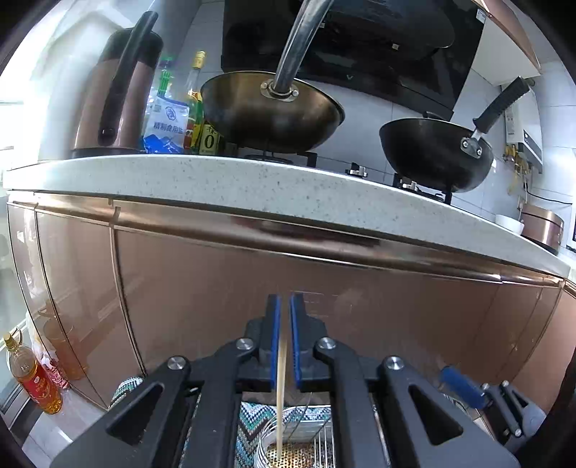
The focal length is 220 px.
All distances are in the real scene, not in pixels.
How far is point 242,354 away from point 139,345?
11.83 inches

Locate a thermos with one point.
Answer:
(115, 101)

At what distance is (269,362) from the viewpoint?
0.073 meters

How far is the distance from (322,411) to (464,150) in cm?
53.3

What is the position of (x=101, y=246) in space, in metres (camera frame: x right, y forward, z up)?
(-0.236, 0.213, -0.005)

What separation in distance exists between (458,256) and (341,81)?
0.696 meters

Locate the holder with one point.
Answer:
[292, 446]

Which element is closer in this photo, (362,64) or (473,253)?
(473,253)

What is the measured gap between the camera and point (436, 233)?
0.640 ft

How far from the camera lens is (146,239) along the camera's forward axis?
0.208 metres

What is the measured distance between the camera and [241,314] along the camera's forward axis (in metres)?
0.232

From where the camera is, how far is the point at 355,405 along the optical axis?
47 millimetres

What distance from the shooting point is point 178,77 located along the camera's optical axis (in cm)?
39.2

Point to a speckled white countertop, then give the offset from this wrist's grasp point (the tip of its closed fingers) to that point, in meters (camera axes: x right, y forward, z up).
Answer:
(252,187), offset (-0.028, 0.056, 0.082)

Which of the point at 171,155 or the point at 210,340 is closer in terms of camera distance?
the point at 171,155

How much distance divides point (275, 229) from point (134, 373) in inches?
14.84

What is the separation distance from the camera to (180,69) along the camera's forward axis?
0.385m

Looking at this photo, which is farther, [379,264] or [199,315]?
[199,315]

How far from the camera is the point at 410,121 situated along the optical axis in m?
0.355

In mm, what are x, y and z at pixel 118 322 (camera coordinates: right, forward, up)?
(-249, 246, -119)

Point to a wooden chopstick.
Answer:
(281,392)
